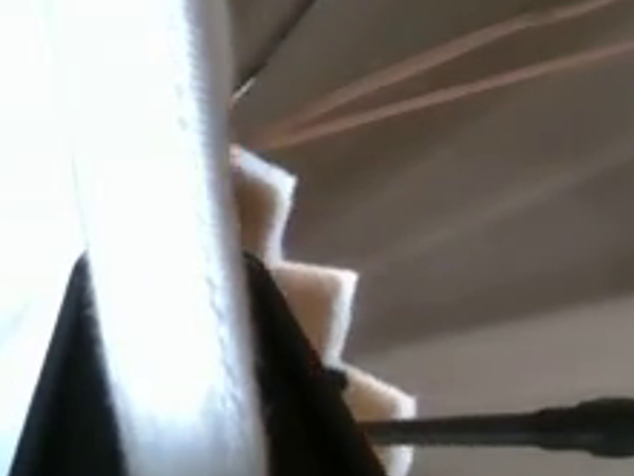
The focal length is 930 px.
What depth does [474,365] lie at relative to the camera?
108.2 cm

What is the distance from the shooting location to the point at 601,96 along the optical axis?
2.631ft

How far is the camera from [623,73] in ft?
2.539

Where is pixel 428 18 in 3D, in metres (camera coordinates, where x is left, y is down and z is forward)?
(-0.099, -0.209, 0.947)

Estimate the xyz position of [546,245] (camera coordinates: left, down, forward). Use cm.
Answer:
(-20.0, 0.8, 91.3)

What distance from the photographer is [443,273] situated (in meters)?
1.088

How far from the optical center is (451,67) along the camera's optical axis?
93.7 centimetres

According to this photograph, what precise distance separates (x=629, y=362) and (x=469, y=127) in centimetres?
26.5

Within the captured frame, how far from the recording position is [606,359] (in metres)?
0.880

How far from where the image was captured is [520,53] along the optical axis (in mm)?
861

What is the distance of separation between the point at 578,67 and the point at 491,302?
0.959 feet

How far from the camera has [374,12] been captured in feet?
3.345

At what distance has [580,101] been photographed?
2.699ft

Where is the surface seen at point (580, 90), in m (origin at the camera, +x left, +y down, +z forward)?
(-0.203, -0.117, 0.817)
